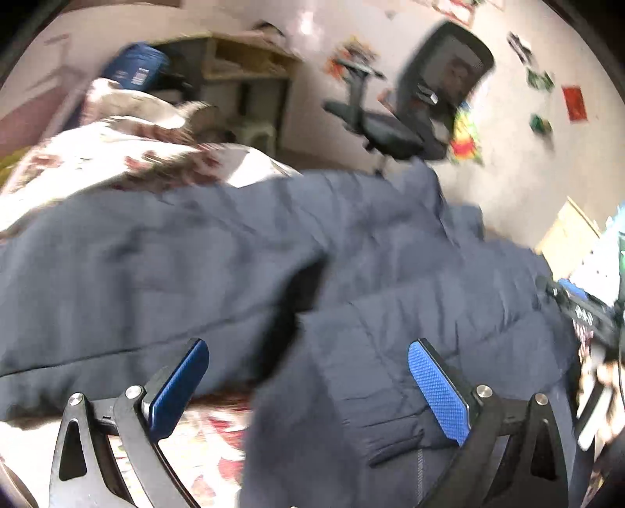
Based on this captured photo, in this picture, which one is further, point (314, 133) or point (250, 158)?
point (314, 133)

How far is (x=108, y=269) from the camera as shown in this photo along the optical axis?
0.410 feet

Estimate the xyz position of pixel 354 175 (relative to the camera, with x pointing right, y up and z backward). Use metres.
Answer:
(0.066, 0.136, -0.324)

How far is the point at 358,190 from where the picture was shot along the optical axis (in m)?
0.300

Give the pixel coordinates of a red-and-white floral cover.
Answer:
(98, 156)

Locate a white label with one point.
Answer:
[138,76]

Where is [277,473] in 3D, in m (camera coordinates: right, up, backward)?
(-0.016, -0.107, -0.092)

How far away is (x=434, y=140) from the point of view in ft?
2.370

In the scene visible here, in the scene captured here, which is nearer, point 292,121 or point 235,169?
point 235,169

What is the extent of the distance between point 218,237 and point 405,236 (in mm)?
205

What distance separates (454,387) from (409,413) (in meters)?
0.078

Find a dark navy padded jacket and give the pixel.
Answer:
(219, 250)

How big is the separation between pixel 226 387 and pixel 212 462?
5.7 cm

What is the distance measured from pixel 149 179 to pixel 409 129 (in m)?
0.859

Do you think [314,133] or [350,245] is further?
[314,133]

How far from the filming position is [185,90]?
18.08 inches

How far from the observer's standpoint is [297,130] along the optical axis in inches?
63.81

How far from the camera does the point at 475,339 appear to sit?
0.187 meters

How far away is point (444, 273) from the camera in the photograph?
242mm

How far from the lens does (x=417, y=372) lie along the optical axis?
3.81 inches

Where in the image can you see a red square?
(575, 102)
